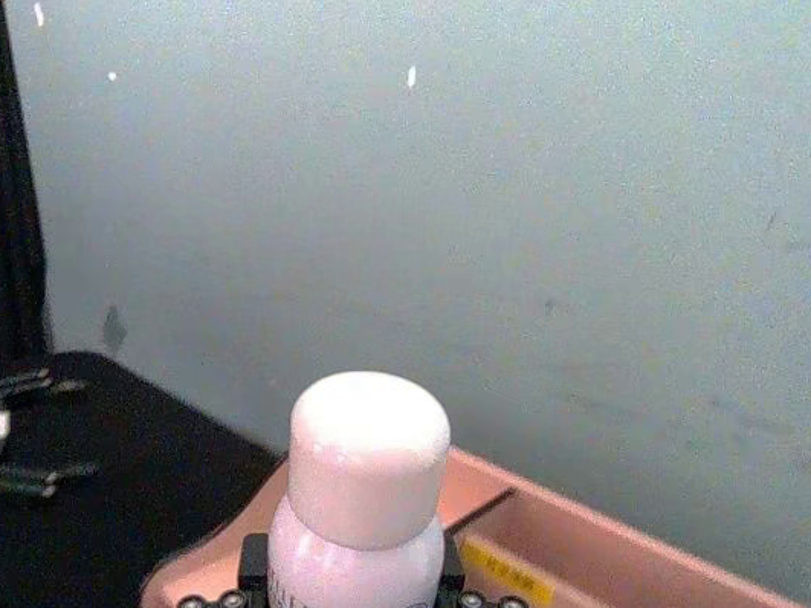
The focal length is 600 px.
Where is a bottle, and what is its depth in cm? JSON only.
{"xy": [356, 533], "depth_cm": 11.5}
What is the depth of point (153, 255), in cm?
73.0
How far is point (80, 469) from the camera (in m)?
0.377
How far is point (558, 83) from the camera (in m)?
0.362
